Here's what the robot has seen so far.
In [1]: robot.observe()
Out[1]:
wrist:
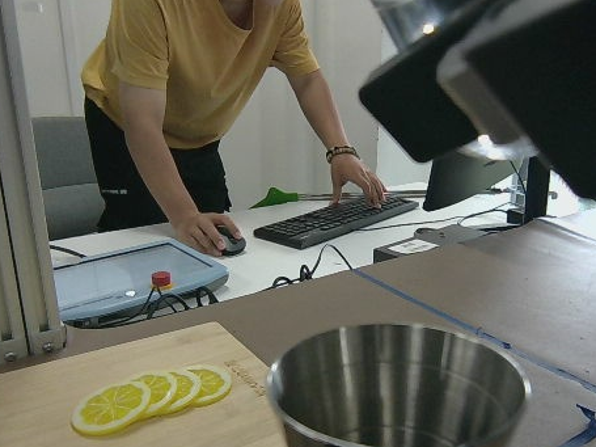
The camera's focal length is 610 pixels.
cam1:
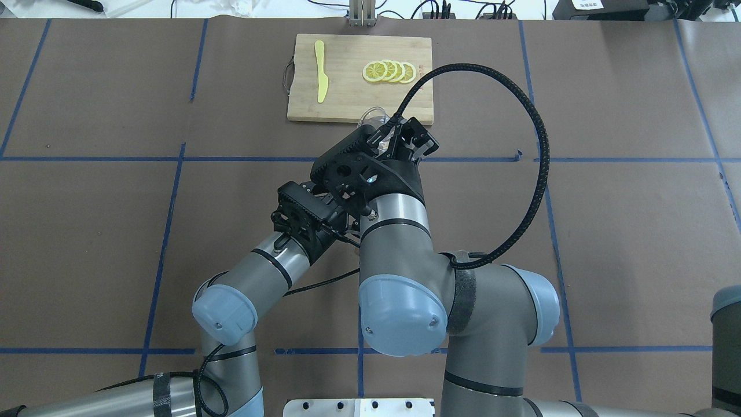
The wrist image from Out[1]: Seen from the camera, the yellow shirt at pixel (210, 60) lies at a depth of 148.2 cm.
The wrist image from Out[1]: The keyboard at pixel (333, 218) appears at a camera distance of 136.5 cm.
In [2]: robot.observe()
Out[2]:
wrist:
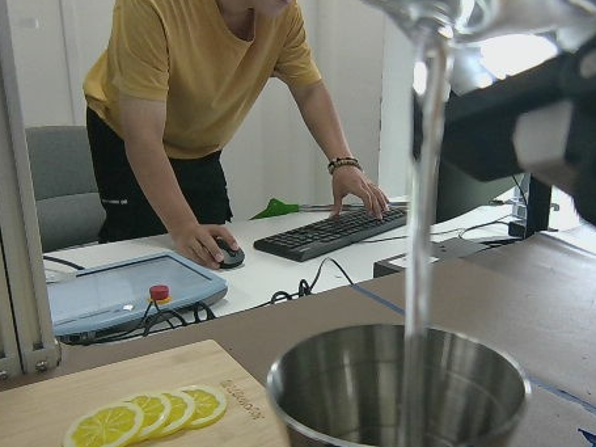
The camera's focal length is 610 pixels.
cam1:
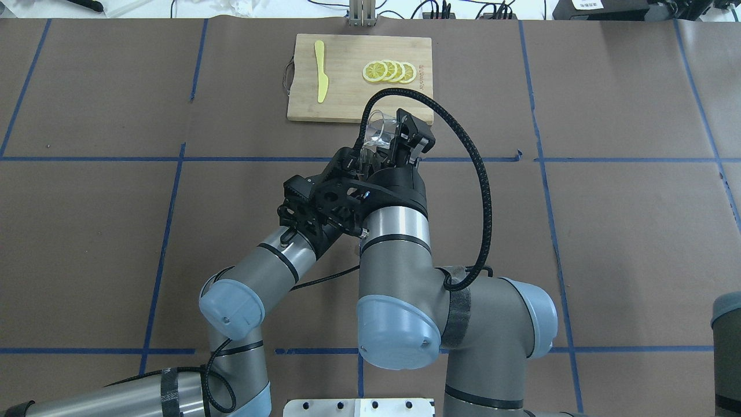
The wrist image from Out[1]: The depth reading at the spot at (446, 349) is 16.2 cm.
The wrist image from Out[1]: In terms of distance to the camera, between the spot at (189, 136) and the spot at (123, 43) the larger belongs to the spot at (189, 136).
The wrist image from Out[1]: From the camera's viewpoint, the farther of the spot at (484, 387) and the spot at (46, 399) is the spot at (46, 399).
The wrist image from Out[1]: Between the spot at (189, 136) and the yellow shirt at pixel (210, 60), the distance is 24.6 cm.
